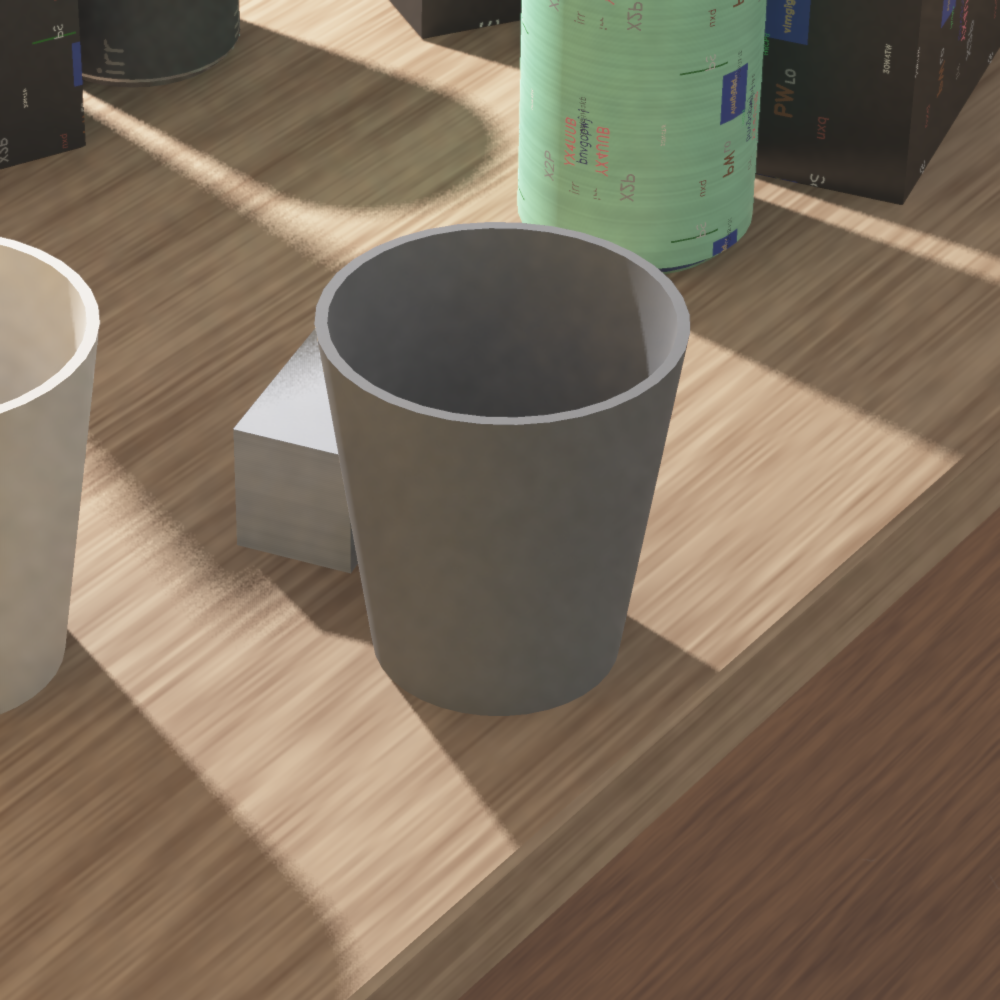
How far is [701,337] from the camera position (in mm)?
1042

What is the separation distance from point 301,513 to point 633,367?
10.1 centimetres

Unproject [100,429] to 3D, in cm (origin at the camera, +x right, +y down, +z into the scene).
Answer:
(-10.9, -1.9, 99.9)

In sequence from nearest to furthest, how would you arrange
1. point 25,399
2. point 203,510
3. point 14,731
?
point 25,399, point 14,731, point 203,510

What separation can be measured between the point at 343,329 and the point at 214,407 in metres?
0.131

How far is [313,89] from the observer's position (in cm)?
115.7

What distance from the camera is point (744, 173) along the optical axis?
1063 millimetres

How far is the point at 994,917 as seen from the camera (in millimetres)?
2091

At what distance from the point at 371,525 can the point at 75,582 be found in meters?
0.104

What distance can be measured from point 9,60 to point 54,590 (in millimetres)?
259

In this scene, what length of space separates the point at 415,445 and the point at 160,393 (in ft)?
0.611

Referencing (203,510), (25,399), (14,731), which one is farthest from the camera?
(203,510)

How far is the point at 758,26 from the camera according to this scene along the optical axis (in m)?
1.038

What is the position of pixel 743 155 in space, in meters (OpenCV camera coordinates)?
(0.071, -0.100, 1.057)

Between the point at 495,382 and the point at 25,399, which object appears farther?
the point at 495,382

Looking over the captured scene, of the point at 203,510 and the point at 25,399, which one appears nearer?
the point at 25,399

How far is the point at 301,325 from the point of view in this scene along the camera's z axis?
3.425ft

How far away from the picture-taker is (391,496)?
2.828 ft

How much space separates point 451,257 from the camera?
2.971 ft

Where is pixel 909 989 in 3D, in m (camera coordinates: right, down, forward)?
(0.229, 0.274, 2.041)

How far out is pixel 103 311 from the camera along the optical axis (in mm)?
1048

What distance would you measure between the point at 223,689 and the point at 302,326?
168 millimetres

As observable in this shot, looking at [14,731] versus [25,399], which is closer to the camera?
[25,399]
